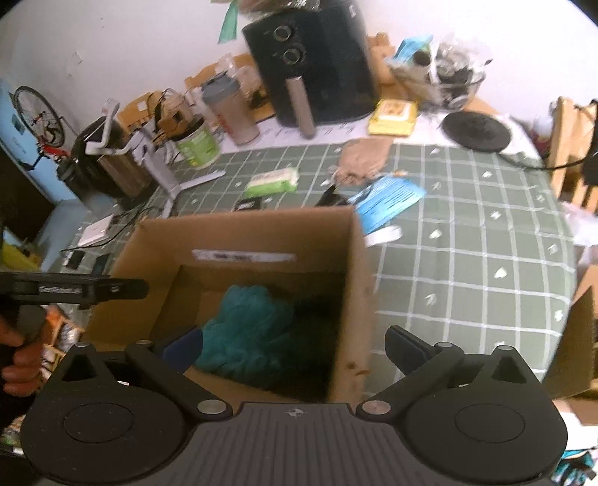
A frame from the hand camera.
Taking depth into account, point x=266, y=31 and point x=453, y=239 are 50.3 centimeters apart.
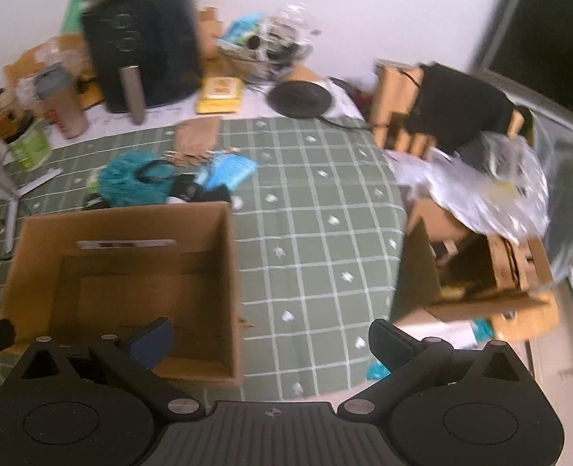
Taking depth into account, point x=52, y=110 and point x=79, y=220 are 40.6 centimeters apart.
